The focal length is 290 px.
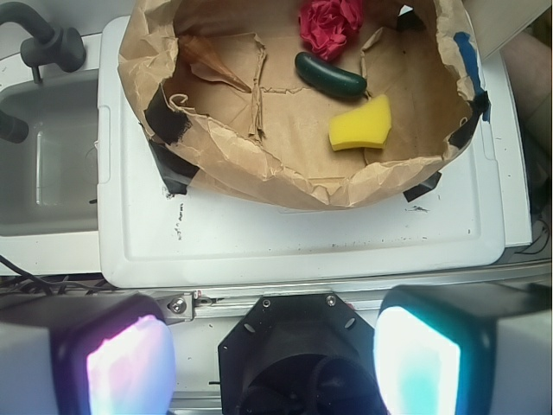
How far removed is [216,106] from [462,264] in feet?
0.95

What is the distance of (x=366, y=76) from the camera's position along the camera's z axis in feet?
0.92

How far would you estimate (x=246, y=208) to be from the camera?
28.0cm

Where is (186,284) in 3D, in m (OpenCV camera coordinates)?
(-0.075, 0.071, 0.277)

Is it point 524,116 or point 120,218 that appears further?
point 524,116

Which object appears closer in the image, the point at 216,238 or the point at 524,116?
the point at 216,238

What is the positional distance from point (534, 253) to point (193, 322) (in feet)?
1.21

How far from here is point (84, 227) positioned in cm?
29.8

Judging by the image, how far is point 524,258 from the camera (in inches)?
10.87

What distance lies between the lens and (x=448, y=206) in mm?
275

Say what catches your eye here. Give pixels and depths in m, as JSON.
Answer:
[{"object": "grey sink", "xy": [43, 173], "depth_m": 0.330}]

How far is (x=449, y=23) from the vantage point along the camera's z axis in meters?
0.18

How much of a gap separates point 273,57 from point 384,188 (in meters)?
0.20

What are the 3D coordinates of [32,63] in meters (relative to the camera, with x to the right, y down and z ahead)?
(-0.247, -0.158, 0.278)

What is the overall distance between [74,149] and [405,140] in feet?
1.22

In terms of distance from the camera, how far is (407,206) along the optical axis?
0.28 metres

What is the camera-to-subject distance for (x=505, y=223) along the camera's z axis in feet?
0.91
